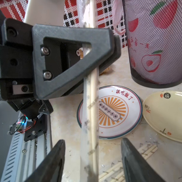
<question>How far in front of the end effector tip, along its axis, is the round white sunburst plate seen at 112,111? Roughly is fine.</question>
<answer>The round white sunburst plate seen at 112,111 lies ahead of the gripper tips, along the gripper axis, by 8 in.</answer>
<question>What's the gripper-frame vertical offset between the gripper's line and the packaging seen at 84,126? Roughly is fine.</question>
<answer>In the end effector frame, the vertical misalignment between the approach axis and the packaging seen at 84,126 is 1 in up.</answer>
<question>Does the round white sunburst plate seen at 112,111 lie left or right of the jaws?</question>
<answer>The round white sunburst plate seen at 112,111 lies to the gripper's right.</answer>
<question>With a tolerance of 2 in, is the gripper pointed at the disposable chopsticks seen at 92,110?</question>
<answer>Yep</answer>
